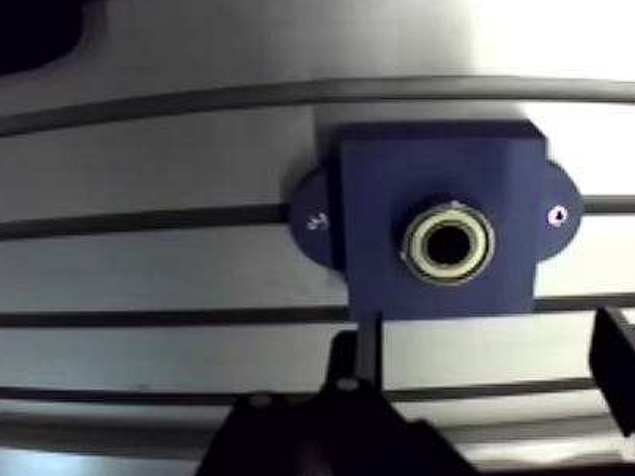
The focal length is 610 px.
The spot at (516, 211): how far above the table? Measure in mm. 25 millimeters
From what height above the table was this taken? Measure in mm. 227 millimeters
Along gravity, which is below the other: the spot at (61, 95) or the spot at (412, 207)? The spot at (61, 95)
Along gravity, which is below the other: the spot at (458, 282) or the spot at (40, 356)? The spot at (40, 356)
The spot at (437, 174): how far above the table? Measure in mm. 25 millimeters
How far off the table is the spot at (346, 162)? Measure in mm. 25 millimeters
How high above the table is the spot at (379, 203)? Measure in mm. 25 millimeters
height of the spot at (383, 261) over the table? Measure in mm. 26 millimeters
